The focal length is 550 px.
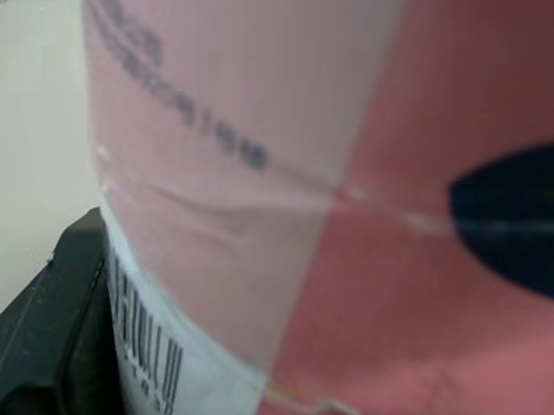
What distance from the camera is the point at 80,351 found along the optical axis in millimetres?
62

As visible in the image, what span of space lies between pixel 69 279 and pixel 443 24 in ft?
0.168

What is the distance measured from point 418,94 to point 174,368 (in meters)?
0.038

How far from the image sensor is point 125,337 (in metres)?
0.067

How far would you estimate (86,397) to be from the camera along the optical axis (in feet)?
0.212

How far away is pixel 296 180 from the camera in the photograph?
0.055 metres

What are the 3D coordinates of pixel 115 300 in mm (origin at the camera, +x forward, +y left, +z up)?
(67, 19, -11)

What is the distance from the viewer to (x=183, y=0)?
56mm

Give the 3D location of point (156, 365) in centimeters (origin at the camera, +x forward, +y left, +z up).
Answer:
(6.3, 1.3, -1.8)

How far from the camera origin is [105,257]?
6.9cm

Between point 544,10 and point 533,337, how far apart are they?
3.3 cm

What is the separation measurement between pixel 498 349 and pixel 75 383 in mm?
45

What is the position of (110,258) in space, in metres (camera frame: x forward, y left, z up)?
(0.068, 0.020, -0.006)

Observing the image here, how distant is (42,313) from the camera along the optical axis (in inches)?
2.51

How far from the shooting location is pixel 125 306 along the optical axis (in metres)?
0.065

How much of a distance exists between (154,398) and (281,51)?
1.65 inches

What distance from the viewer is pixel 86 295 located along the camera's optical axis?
0.215 feet

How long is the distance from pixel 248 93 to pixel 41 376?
0.037 meters
